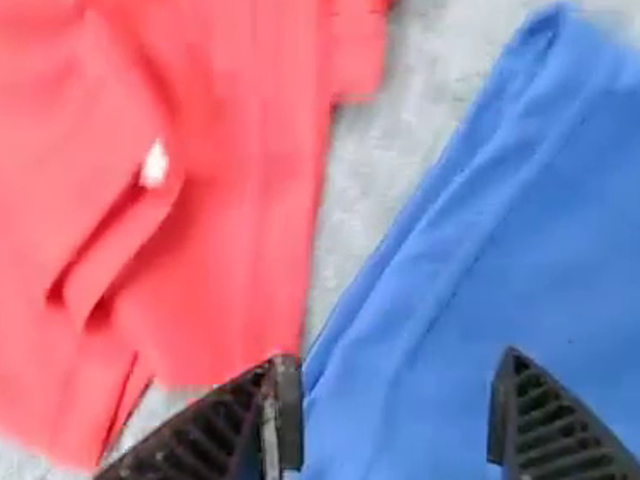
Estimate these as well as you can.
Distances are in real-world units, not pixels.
As the crow flies, the spot at pixel (x=122, y=385) to the spot at pixel (x=45, y=23) is 3.5 in.
The camera is separated from the spot at pixel (x=45, y=23) by 7.2 in.
The real-world distance between the spot at pixel (x=569, y=475) and the spot at pixel (x=398, y=231) is approximately 4.0 in.
The estimated distance from the spot at pixel (x=159, y=410) to the spot at pixel (x=386, y=48) is 4.2 in.
